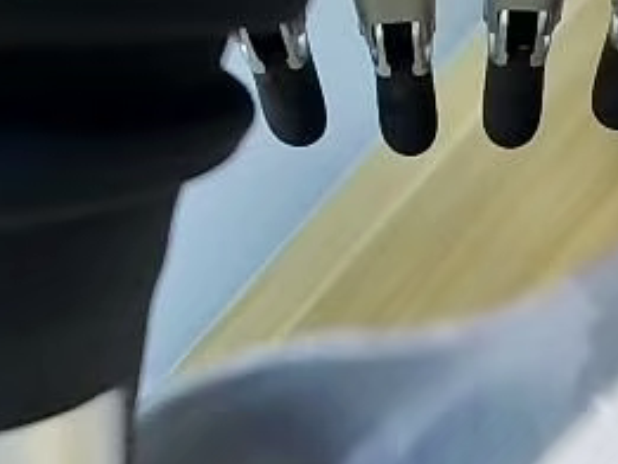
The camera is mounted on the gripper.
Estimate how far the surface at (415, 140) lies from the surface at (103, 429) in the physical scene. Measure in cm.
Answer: 10.8 cm
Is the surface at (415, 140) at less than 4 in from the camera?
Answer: no
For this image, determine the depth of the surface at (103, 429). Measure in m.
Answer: 0.073 m
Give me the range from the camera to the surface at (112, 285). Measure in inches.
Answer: 2.6 in
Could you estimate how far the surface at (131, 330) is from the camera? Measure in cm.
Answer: 7.0 cm
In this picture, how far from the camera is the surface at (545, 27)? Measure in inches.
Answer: 5.7 in
